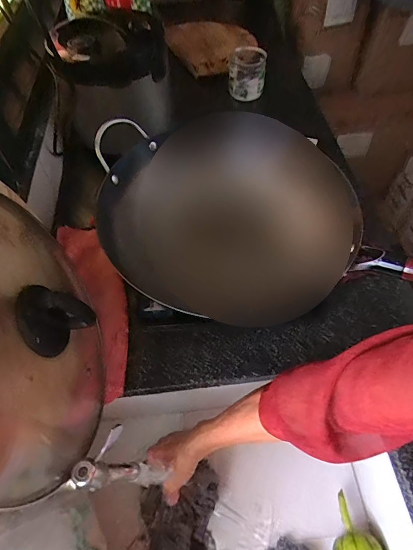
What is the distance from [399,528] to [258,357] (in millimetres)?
283

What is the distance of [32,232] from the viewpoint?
438mm

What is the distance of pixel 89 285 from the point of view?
1.670 ft

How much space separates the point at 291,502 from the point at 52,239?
524 mm

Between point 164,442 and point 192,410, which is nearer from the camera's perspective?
point 164,442

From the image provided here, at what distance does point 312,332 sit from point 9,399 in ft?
1.26

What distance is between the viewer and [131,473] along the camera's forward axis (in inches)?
14.95

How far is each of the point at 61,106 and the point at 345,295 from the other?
0.59m

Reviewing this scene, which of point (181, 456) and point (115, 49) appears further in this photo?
point (115, 49)

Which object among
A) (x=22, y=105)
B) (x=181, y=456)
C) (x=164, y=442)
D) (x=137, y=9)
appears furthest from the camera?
(x=137, y=9)

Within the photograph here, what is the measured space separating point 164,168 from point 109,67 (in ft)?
0.79

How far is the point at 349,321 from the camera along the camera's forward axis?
0.51 meters

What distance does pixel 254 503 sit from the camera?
1.772ft

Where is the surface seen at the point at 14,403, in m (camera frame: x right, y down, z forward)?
(-0.197, 0.132, 0.358)

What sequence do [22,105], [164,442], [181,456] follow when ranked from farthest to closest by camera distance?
[22,105] > [164,442] > [181,456]

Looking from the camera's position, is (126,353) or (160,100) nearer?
(126,353)

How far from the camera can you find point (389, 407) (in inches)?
11.00

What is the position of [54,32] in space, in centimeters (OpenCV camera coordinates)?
(-25.1, -40.1, 57.6)

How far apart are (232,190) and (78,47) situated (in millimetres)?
364

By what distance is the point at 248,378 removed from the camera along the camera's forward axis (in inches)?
18.66

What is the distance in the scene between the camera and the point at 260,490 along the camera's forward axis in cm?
54.3

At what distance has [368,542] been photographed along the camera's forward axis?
1.515 feet

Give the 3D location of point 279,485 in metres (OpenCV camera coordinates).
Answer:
(0.114, 0.326, 0.541)
